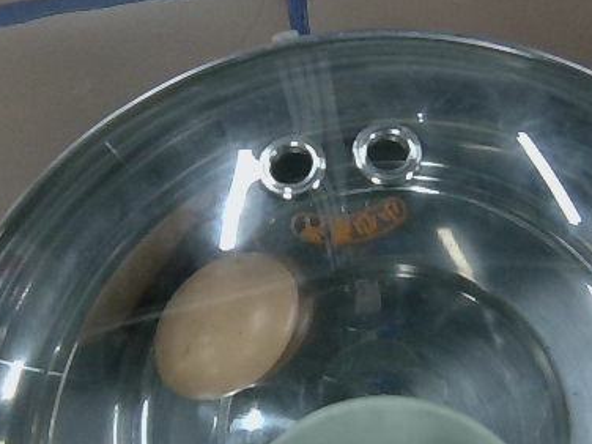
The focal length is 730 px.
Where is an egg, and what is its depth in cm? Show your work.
Pixel: (229, 326)
Edges: (168, 385), (287, 266)
Span in pixels = √((287 - 168)² + (385 - 266)²) = 168 px
True span ≈ 5.9 cm
Depth = focal length × true span / span in pixels = 730 × 5.9 / 168 = 25.6 cm
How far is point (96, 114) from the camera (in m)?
0.33
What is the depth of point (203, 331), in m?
0.26
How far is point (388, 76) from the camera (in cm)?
19.8
